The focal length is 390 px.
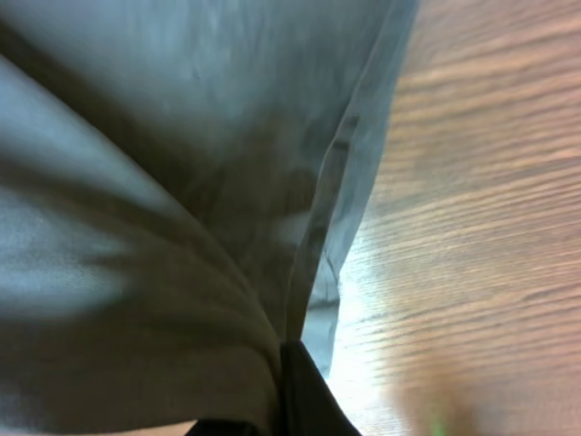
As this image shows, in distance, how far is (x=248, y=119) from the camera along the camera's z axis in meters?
0.225

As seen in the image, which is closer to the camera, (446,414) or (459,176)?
(459,176)

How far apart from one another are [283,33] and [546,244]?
0.203 m

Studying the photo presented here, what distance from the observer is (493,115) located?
0.703 feet

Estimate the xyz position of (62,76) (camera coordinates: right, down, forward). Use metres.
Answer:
(-0.132, -0.082, 0.220)

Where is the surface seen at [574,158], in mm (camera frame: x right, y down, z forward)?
(157, -33, 223)

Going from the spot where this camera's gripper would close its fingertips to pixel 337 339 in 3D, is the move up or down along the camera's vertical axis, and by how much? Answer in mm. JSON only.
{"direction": "down", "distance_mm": 59}

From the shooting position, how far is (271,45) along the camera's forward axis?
20.5cm

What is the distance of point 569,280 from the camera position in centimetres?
26.3

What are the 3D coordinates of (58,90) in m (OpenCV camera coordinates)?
(-0.136, -0.075, 0.223)

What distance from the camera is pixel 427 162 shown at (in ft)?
0.753

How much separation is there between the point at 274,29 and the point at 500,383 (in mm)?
306

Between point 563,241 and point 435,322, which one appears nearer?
point 563,241

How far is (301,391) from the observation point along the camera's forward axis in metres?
0.066

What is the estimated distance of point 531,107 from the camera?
21.1 centimetres

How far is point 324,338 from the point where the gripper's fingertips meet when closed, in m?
0.214

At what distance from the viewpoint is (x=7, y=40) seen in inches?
8.30

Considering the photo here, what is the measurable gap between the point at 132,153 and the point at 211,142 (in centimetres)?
5.0

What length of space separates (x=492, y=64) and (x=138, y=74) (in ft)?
0.620

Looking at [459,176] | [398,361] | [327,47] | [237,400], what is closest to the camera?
[237,400]

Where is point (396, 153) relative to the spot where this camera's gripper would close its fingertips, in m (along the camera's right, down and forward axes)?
(0.065, -0.072, 0.133)

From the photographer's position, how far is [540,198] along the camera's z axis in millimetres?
236

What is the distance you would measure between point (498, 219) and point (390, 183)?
7.1 centimetres

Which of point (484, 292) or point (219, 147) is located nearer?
point (219, 147)

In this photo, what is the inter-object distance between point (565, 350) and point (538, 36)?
0.223 metres

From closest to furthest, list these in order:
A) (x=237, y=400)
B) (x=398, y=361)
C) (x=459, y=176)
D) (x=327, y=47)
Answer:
1. (x=237, y=400)
2. (x=327, y=47)
3. (x=459, y=176)
4. (x=398, y=361)

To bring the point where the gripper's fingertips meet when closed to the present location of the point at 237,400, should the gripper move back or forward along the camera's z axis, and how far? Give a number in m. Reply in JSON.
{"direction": "back", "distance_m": 0.032}
